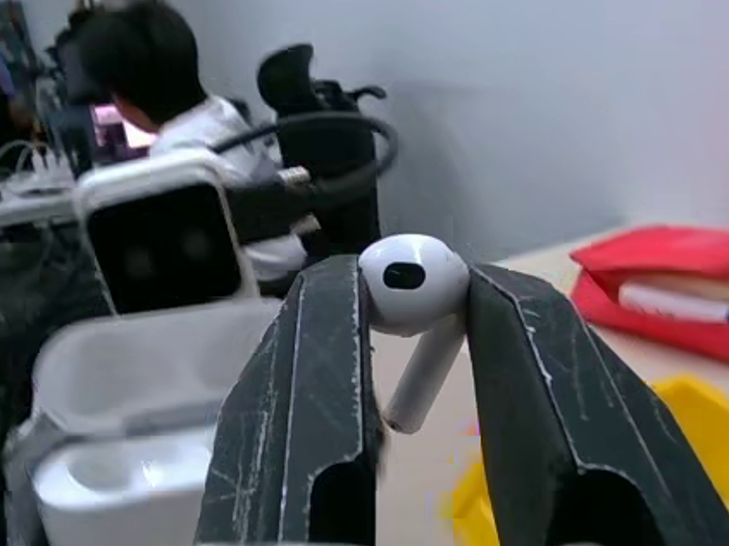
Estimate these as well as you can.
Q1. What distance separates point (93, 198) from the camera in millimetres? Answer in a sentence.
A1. The distance from the camera to point (93, 198) comes out to 191 millimetres.

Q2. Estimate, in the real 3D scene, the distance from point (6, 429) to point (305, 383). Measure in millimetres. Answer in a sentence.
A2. Point (6, 429) and point (305, 383) sit about 247 millimetres from each other.

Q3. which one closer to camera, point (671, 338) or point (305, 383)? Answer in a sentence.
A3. Point (671, 338) and point (305, 383) differ in depth, and the closer of them is point (305, 383).

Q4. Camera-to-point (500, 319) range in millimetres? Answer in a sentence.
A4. As far as I can tell, point (500, 319) is 82 millimetres from the camera.

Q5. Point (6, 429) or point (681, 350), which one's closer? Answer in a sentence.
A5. Between point (681, 350) and point (6, 429), the one more in the foreground is point (6, 429).

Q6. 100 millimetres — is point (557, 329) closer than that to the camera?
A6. Yes.

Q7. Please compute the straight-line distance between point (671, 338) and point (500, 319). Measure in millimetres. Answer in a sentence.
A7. Measured in 3D, the distance from point (671, 338) to point (500, 319) is 575 millimetres.

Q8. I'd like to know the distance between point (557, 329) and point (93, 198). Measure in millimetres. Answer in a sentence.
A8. The distance of point (557, 329) from point (93, 198) is about 155 millimetres.

